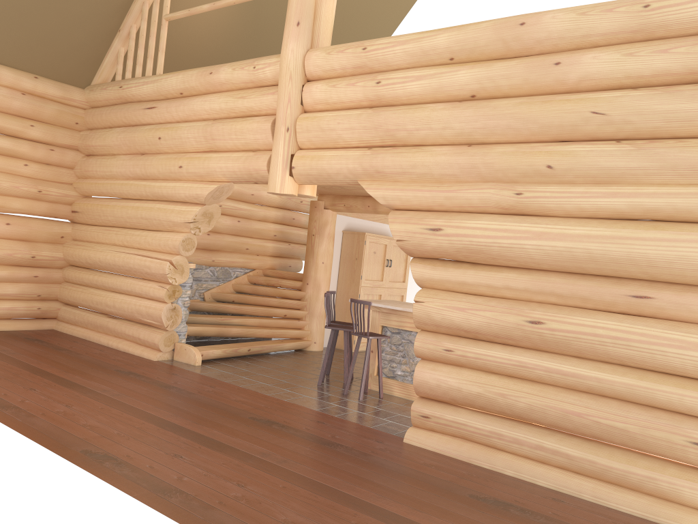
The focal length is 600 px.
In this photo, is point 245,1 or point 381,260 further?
point 381,260

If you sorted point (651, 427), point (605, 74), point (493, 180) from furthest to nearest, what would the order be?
point (493, 180), point (605, 74), point (651, 427)

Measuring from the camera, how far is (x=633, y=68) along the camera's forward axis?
212 inches

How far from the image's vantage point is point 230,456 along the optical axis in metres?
5.37

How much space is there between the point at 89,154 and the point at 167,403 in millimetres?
6026

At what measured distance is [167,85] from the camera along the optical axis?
9498 mm

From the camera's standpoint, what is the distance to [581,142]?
565cm

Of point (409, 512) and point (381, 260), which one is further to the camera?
point (381, 260)

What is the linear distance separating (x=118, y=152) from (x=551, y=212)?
7.57 m

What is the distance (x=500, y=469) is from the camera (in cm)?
572

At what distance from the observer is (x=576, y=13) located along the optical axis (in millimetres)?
5689

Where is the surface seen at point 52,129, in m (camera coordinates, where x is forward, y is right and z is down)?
(10.56, -5.18, -2.30)

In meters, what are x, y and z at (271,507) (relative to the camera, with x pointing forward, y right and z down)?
(4.40, -0.56, 1.78)

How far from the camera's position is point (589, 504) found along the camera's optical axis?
16.9 ft

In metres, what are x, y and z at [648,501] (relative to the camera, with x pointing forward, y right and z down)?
(5.02, 2.49, 1.98)

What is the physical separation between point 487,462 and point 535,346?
3.96 feet

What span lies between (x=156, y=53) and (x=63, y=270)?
4362 millimetres

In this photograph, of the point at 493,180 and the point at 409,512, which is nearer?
the point at 409,512

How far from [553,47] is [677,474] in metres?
4.01

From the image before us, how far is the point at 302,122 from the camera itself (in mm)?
7644

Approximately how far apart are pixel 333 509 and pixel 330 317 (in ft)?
15.1

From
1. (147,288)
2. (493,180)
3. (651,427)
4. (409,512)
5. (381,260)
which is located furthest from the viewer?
(381,260)

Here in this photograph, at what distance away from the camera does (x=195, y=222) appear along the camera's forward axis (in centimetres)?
909
